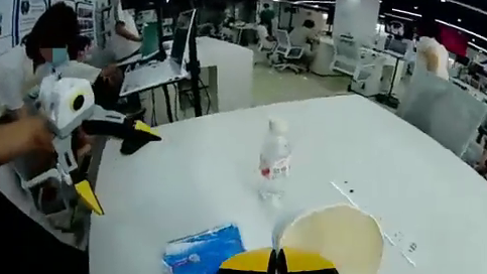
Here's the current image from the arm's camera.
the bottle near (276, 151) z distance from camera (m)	0.382
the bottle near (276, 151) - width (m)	0.054
